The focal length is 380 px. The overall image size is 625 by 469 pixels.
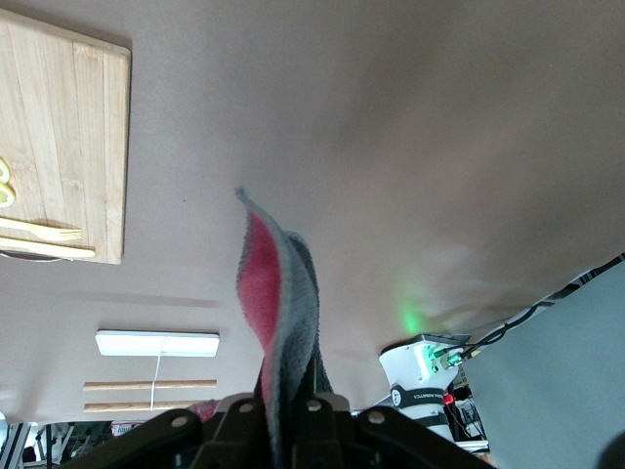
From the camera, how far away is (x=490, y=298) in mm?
818

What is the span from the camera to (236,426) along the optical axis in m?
0.11

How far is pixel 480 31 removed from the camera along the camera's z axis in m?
0.35

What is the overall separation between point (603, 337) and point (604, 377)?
76mm

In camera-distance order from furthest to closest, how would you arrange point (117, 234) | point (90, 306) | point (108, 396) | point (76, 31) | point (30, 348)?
point (108, 396)
point (30, 348)
point (90, 306)
point (117, 234)
point (76, 31)

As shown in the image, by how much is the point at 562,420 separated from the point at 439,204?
595mm

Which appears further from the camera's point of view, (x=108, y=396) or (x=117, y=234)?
(x=108, y=396)

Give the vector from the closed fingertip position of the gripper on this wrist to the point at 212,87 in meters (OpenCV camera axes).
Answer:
(-0.090, -0.206, 0.207)

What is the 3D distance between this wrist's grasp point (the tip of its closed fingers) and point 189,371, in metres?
0.92

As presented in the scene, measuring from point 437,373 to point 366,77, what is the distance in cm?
78.7

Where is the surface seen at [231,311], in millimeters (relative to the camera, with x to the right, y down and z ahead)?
(-161, 146, 736)

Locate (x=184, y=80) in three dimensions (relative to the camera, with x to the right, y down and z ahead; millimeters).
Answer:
(-126, -150, 362)

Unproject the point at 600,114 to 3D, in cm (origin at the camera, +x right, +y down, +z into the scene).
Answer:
(34.0, -14.5, 44.6)

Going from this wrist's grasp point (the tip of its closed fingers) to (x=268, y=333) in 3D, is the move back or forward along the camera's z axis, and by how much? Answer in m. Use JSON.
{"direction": "back", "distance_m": 0.030}

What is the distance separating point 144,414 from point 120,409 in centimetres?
8.0

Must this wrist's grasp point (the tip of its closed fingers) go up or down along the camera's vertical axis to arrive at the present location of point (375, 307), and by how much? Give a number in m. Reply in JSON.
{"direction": "down", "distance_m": 0.089}

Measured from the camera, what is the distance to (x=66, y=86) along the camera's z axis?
13.33 inches

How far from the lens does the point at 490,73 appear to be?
387mm

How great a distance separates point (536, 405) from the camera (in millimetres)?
832

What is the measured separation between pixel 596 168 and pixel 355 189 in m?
0.34

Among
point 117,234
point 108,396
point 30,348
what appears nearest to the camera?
point 117,234

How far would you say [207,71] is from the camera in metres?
0.36

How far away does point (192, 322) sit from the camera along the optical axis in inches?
29.81

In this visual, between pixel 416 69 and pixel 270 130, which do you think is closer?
pixel 416 69

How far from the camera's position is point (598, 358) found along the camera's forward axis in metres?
0.74

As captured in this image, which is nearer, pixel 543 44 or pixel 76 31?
pixel 76 31

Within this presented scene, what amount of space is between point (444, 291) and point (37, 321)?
2.571ft
